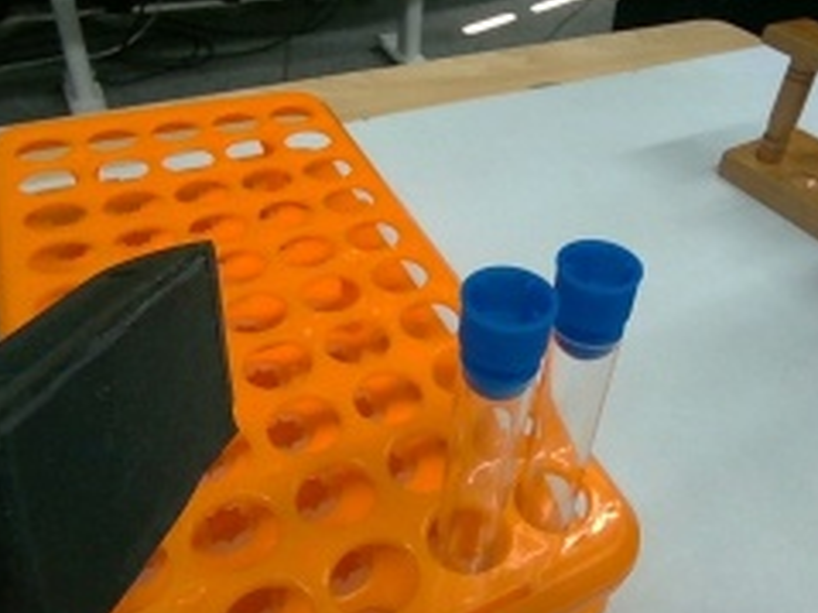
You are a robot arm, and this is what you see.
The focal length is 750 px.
Find the true width of the blue cap near (508, 296).
1.5 cm

Tell me how long the blue cap near (508, 296) is, end to end.
A. 4.7 cm B. 2.3 cm
B. 2.3 cm

depth of the test tube near (597, 268)
A. 20.1 cm B. 28.2 cm C. 14.3 cm
C. 14.3 cm

